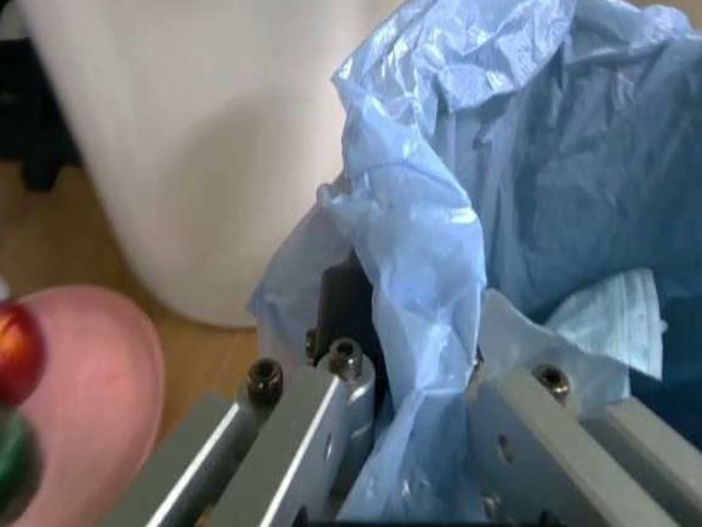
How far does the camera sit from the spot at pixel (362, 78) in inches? 4.2
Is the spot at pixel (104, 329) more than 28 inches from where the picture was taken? No
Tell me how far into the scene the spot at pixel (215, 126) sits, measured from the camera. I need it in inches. 11.2
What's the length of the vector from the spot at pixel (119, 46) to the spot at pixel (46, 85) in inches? 13.4
